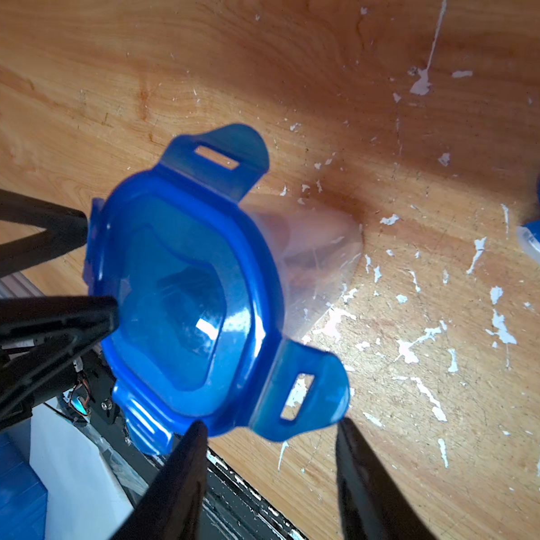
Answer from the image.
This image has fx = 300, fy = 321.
Measured sideways from the fingers, the position of the lid @ (202, 357) is 2.5 cm left.
Along the tool axis, the lid @ (202, 357) sits beyond the tool tip by 1.7 cm.
The gripper, to aim squarely at the lid @ (202, 357), must move in the image up.
